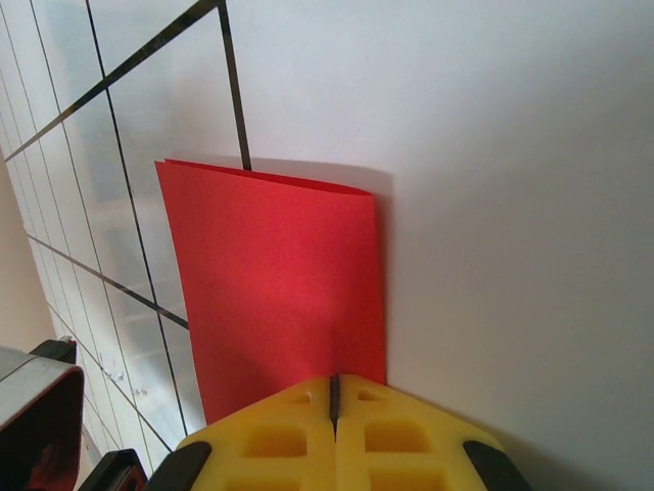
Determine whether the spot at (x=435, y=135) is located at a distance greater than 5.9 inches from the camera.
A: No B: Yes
A
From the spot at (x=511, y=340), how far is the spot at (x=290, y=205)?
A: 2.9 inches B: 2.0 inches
B
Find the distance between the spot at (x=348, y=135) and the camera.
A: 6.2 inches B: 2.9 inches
B
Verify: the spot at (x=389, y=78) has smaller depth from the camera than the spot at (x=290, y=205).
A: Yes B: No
A
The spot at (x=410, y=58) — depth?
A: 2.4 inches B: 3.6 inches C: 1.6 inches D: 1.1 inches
A
